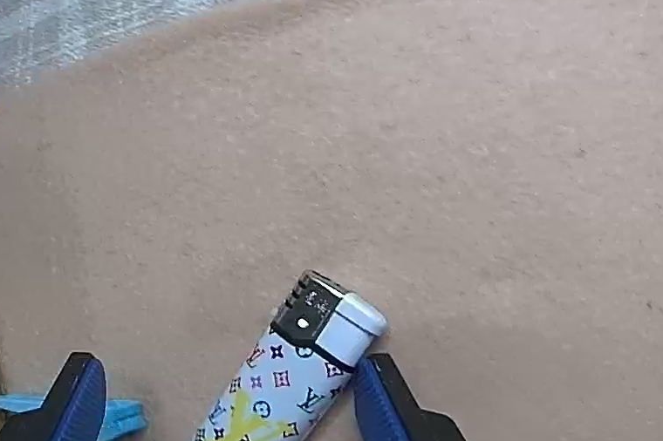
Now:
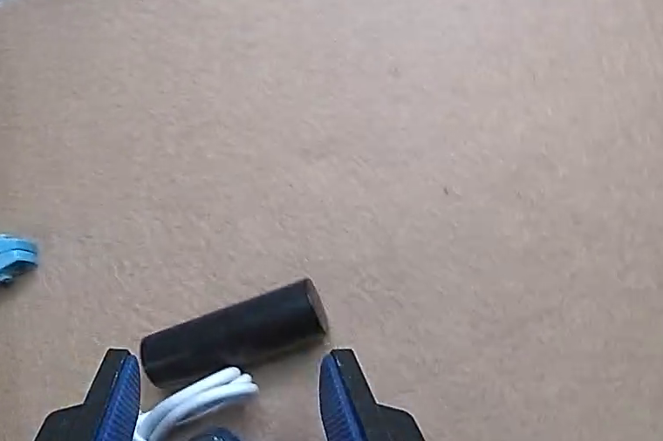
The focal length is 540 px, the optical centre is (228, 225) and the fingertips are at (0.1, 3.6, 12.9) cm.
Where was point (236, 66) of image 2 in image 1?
[376, 157]
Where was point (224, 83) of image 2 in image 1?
[363, 182]
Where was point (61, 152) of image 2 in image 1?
[151, 283]
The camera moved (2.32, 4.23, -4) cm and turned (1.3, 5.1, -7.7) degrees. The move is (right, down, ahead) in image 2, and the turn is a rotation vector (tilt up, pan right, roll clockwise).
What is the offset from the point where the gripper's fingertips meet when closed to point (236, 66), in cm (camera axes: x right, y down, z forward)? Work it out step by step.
Match in image 1: (376, 157)
Lens distortion: small
Corrected for the turn = (376, 157) rotated by (-1.3, -5.1, 7.7) degrees = (332, 187)
Shift in y = 187 - 66 = 121 px
Pixels from centre = 187 - 225 = -38 px
Depth = (focal length · move down - pixels from centre · move ahead) / shift = (540 · 4.23 - (-38) · (-4)) / 121 = (2284.2 - 152) / 121 = 2132.2 / 121 = 17.6 cm
Right of the camera = (x - centre x) · depth / focal length = (236 - 228) · 17.6 / 540 = 0.3 cm
Down from the camera = (y - centre y) · depth / focal length = (66 - 225) · 17.6 / 540 = -5.2 cm
From the fingertips = (right, down, depth) - fingertips = (0.3, -5.2, 17.6) - (0.1, 3.6, 12.9) = (0.2, -8.8, 4.7) cm
Between the fingers? no
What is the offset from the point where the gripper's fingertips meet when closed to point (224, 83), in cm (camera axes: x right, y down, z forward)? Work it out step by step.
Match in image 1: (363, 182)
Lens distortion: small
Corrected for the turn = (363, 182) rotated by (-1.3, -5.1, 7.7) degrees = (317, 210)
Shift in y = 210 - 83 = 127 px
Pixels from centre = 210 - 225 = -15 px
Depth = (focal length · move down - pixels from centre · move ahead) / shift = (540 · 4.23 - (-15) · (-4)) / 127 = (2284.2 - 60) / 127 = 2224.2 / 127 = 17.5 cm
Right of the camera = (x - centre x) · depth / focal length = (224 - 228) · 17.5 / 540 = -0.1 cm
Down from the camera = (y - centre y) · depth / focal length = (83 - 225) · 17.5 / 540 = -4.6 cm
From the fingertips = (right, down, depth) - fingertips = (-0.1, -4.6, 17.5) - (0.1, 3.6, 12.9) = (-0.2, -8.2, 4.6) cm
Between the fingers? no
